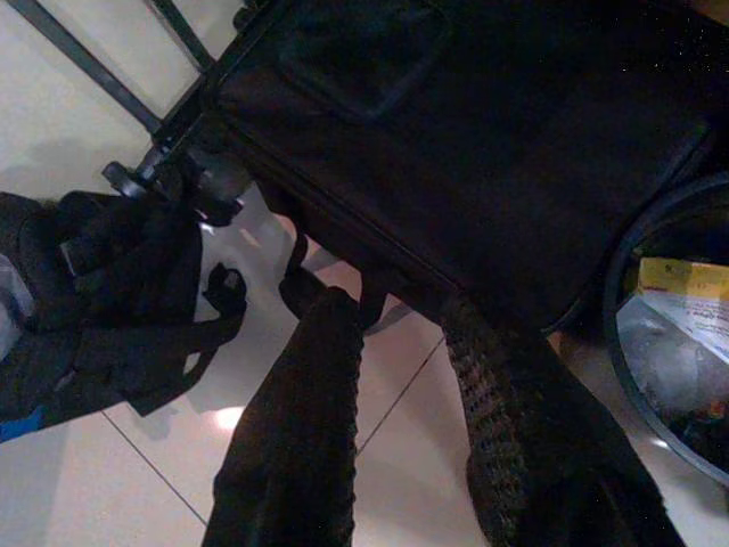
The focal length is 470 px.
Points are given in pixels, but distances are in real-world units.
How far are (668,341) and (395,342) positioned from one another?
317mm

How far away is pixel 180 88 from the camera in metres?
0.64

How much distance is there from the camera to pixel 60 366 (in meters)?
0.46

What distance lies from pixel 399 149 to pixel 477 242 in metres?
0.11

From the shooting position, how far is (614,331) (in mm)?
350

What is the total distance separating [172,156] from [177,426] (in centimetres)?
38.1

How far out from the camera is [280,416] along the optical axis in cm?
6.4

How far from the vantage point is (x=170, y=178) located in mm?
628

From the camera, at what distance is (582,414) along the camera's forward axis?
0.06 meters

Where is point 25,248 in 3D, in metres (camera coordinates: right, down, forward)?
(-0.341, -0.021, 0.450)

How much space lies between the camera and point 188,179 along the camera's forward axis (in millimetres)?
636

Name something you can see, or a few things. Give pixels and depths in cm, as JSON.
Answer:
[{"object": "black fabric trolley bag", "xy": [478, 137], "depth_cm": 40.1}]

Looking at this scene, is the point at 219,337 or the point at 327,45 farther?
the point at 219,337

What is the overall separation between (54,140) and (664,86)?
2.137ft

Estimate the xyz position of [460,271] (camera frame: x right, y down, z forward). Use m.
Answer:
(0.075, 0.001, 0.382)

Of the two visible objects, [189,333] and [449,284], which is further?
[189,333]

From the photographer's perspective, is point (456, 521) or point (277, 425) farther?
point (456, 521)

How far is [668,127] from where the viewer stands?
1.248ft
